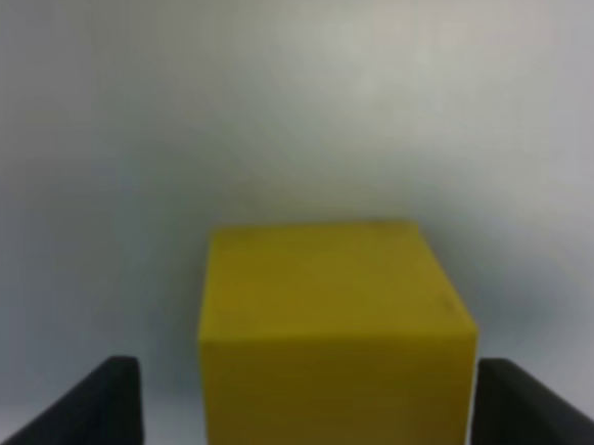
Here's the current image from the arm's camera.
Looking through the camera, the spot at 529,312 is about 14.7 cm away.
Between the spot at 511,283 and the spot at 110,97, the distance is 9.6 cm.
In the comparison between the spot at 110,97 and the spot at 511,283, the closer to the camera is the spot at 110,97.
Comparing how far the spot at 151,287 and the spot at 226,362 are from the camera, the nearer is the spot at 226,362.
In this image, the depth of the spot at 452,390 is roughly 10.6 cm.
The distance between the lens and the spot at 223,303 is 10.8 cm.
